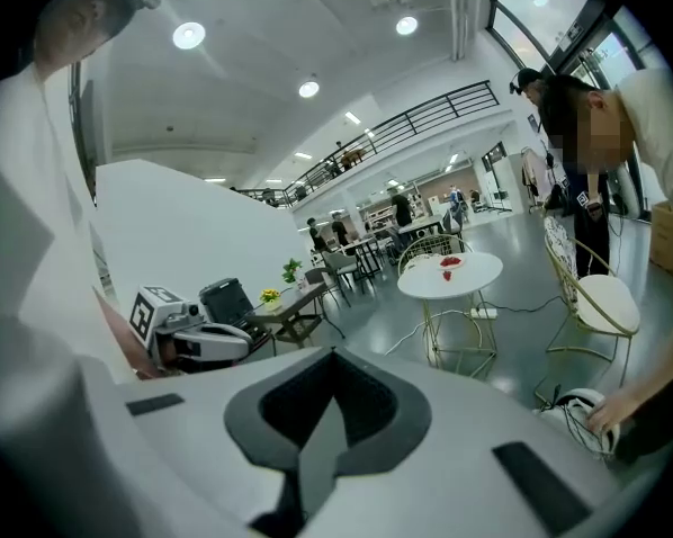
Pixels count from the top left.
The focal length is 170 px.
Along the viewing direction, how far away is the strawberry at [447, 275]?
The strawberry at [447, 275] sits about 68 centimetres away.

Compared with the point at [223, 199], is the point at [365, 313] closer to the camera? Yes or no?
yes

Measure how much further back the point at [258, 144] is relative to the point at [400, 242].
It's 222 centimetres farther away.

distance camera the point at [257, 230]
351 centimetres or so.

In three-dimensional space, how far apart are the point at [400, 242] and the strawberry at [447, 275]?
Looks like 196 centimetres.

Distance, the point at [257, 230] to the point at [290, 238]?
Looks like 105 centimetres.

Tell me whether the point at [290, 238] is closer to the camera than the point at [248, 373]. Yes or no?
no

